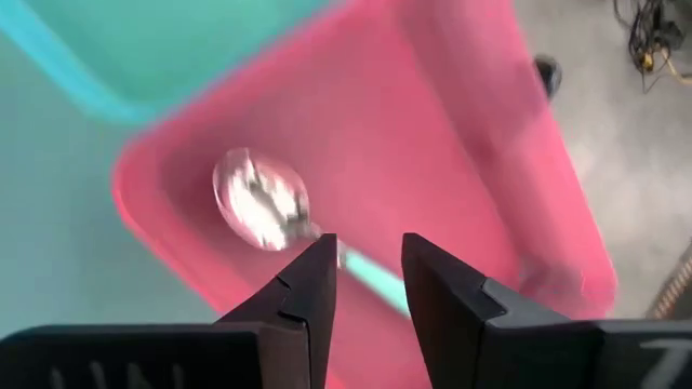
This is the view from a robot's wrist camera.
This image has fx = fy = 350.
**Question:** Let me know the depth of the spot at pixel (224, 151).
1) 18.0cm
2) 37.2cm
3) 77.2cm
**Answer:** 1) 18.0cm

**Question:** From where this photo was taken, how far away is the spot at pixel (437, 138)?
1) 56.5cm
2) 37.2cm
3) 85.9cm
4) 24.4cm
**Answer:** 4) 24.4cm

**Question:** what is distance between the spot at pixel (501, 152) and the spot at pixel (224, 151)
1) 17.6cm
2) 38.2cm
**Answer:** 1) 17.6cm

**Question:** What's the depth of the spot at pixel (501, 152) in this frame?
1) 48.8cm
2) 23.8cm
**Answer:** 2) 23.8cm

